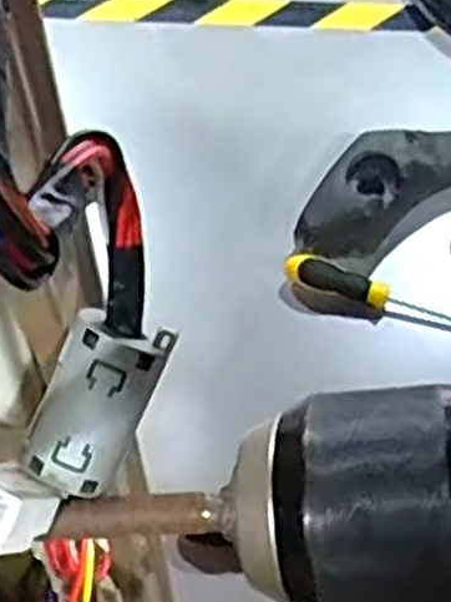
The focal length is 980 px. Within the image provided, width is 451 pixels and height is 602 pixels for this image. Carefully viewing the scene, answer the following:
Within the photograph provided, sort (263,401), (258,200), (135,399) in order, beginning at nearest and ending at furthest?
(135,399) < (263,401) < (258,200)

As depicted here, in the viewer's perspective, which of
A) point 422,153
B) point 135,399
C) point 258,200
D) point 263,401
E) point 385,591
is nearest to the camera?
point 385,591

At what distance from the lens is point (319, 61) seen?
3.722 ft

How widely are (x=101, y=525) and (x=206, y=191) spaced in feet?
3.050

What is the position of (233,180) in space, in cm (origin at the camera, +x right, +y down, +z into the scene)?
(0.9, -13.4, 111.1)

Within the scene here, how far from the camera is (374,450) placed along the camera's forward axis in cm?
17.1

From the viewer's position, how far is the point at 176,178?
1.103m

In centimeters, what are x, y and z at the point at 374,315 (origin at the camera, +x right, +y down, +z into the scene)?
(14.5, 1.5, 94.9)

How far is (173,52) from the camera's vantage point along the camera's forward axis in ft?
3.760

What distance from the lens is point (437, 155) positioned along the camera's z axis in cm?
101.2

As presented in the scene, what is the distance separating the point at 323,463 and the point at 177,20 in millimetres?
1070

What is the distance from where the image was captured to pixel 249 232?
3.417 feet

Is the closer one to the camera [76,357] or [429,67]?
[76,357]

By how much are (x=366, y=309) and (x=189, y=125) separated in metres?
0.319

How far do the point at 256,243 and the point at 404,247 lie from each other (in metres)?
0.151

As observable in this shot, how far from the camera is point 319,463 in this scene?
0.172 meters

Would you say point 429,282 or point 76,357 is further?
point 429,282

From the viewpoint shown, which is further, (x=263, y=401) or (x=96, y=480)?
(x=263, y=401)

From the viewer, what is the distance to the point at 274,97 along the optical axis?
1125 mm

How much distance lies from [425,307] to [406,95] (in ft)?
1.006

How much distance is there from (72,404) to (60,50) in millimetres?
1036

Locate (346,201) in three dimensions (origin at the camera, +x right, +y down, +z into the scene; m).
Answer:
(0.120, -0.098, 0.975)

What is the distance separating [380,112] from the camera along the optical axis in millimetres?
1131
